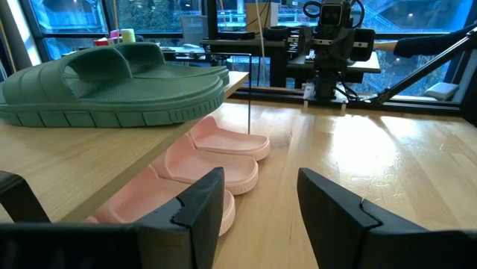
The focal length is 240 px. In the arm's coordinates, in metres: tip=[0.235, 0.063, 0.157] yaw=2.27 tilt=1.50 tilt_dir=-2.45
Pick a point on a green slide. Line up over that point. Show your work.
Green slide: at (95, 98)
Going straight down, the gripper lands: below the picture
Error right in the picture ~ -0.142 m
Error up in the picture ~ 0.119 m
Picture right, in the arm's axes = (cos(yaw), sin(yaw)) = (cos(2.27), sin(2.27)) = (-0.644, 0.765)
Picture up, in the arm's axes = (-sin(yaw), cos(yaw)) = (-0.765, -0.644)
Move = error right * picture right + error up * picture up = -0.142 * (-0.644, 0.765) + 0.119 * (-0.765, -0.644) = (0.000, -0.185) m
Target = tip + move = (0.235, 0.063) + (0.000, -0.185) = (0.235, -0.122) m
Distance to move = sqrt(0.000**2 + (-0.185)**2) = 0.185 m
Lined up to begin with (within 0.02 m)? 0.185 >= 0.02, so no
